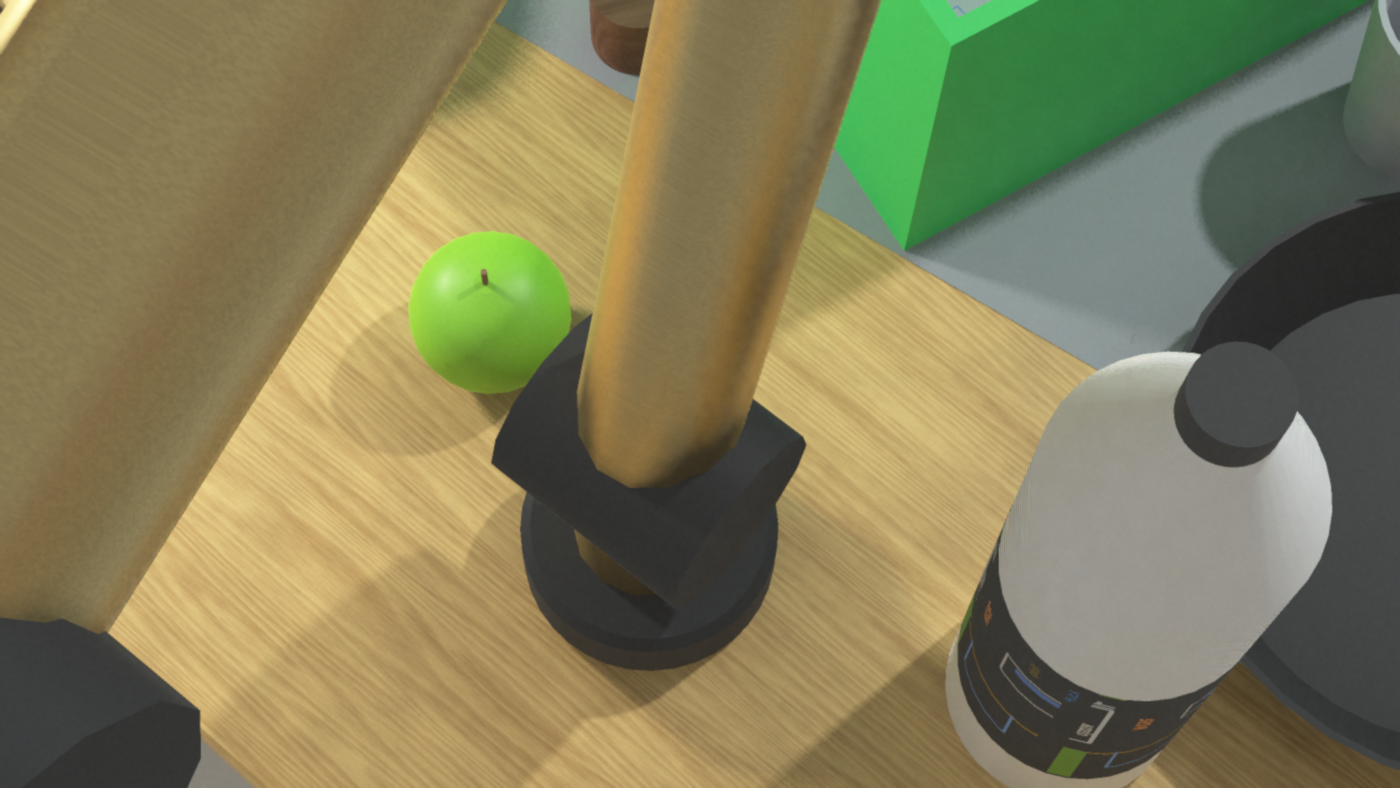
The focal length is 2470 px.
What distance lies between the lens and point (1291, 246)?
0.966m

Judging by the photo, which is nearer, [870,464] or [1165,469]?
[1165,469]

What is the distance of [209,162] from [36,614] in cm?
6.3

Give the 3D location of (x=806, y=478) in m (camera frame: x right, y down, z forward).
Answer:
(0.042, 0.033, 0.972)

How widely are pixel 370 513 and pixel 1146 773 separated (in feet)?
1.029

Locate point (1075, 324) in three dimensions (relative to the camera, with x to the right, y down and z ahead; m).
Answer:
(0.151, -0.028, 0.997)

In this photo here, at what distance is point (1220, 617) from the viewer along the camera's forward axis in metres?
0.706

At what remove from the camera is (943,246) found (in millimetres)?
1008

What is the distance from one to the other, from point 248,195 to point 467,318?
2.008ft

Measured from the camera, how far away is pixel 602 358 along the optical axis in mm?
774

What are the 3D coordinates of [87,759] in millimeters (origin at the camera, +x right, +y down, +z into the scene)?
(-77, 46, 311)

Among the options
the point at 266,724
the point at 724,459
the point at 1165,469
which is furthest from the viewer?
the point at 266,724

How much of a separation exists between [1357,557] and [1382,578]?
1.2 cm

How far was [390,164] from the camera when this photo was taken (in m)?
0.341

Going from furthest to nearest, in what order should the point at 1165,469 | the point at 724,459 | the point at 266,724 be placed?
the point at 266,724
the point at 724,459
the point at 1165,469

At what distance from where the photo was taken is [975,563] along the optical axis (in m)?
0.960

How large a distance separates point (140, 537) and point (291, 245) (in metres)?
0.044

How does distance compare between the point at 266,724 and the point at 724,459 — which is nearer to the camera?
the point at 724,459

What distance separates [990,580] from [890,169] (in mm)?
217

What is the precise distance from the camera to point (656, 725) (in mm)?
935

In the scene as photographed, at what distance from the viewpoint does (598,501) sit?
0.826 m

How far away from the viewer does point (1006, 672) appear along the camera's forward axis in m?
0.828
